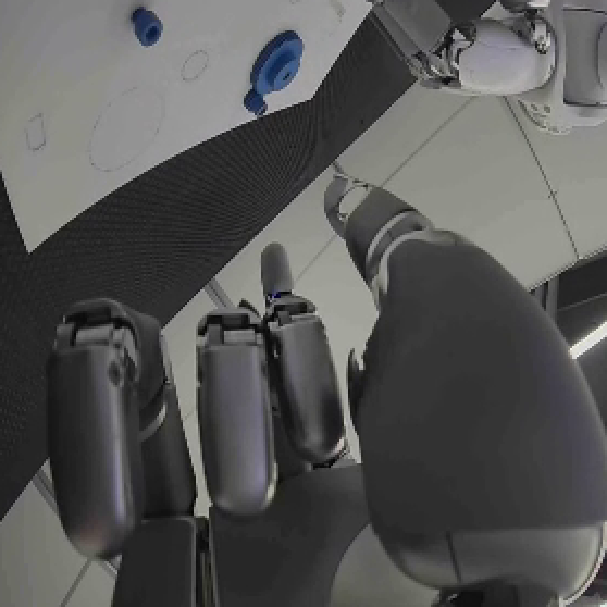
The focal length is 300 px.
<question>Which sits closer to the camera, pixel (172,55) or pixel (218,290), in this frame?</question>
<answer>pixel (172,55)</answer>
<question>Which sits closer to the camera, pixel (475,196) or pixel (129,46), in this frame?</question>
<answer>pixel (129,46)</answer>
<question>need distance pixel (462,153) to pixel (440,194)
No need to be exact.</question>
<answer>15 cm</answer>
